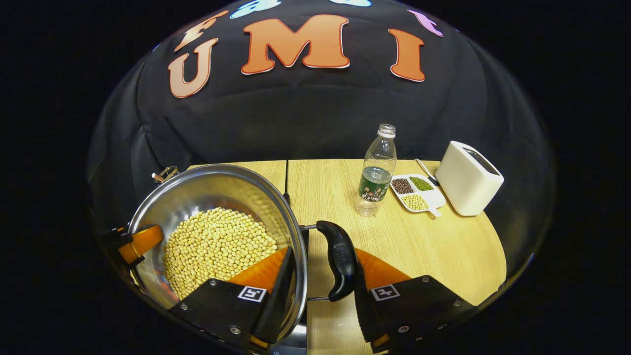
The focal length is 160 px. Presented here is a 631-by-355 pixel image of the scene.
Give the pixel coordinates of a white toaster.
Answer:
[468, 177]

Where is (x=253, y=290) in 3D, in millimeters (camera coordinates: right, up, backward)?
(-34, -63, -72)

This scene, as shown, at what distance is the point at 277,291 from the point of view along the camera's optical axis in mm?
80

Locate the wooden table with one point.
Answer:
(443, 251)

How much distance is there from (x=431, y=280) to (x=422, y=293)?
1.5cm

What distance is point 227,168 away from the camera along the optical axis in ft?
0.64

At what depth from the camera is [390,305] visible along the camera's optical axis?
2.11 inches

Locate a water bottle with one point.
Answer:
(377, 172)

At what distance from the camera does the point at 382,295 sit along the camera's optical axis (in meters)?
0.06

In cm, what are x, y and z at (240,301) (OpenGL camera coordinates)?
(-3.8, -6.4, -6.0)

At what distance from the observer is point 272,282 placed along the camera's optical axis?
9.0 cm

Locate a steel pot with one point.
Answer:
(207, 192)

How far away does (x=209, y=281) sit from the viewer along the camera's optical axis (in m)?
0.07

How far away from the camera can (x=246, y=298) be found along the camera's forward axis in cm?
6.3

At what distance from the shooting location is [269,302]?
6.8 cm
